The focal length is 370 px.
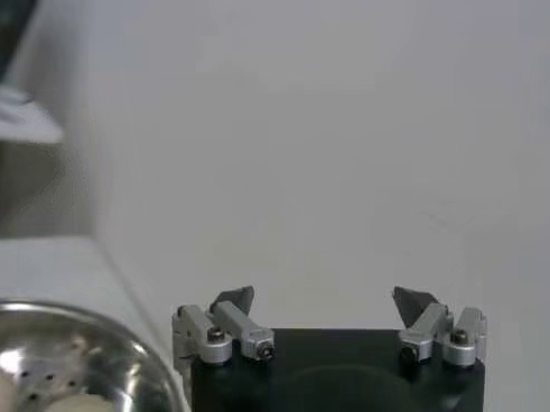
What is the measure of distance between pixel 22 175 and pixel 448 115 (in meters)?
1.27

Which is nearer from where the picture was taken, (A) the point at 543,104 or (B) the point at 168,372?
(A) the point at 543,104

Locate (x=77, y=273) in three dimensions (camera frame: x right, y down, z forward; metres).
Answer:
(-0.391, 0.135, 0.765)

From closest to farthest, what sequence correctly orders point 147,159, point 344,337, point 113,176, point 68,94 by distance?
point 344,337
point 147,159
point 113,176
point 68,94

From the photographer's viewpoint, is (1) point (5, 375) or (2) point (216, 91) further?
(2) point (216, 91)

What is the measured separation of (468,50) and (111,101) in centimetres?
73.2

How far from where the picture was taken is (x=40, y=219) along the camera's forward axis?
1103 mm

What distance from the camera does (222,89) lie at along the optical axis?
54.5cm

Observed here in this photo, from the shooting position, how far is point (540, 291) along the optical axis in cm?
28.8

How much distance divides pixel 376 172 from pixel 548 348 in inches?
8.62

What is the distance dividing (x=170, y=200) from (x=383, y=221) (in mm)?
413

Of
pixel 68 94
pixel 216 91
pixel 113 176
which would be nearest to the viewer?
pixel 216 91

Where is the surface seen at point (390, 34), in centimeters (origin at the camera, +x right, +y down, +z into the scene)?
(11.6, -17.2, 35.8)

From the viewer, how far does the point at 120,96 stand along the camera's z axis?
0.79 m

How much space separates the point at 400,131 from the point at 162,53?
0.49 m

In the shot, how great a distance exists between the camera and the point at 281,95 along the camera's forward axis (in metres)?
0.46

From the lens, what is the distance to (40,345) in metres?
0.41

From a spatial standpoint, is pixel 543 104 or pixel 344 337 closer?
pixel 344 337

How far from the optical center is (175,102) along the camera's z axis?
64.8 centimetres

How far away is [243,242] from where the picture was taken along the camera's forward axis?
534 millimetres

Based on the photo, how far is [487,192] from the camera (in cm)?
31.0

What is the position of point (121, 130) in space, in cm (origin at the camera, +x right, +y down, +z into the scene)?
(-31.5, -15.6, 78.7)

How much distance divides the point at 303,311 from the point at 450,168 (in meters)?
0.25
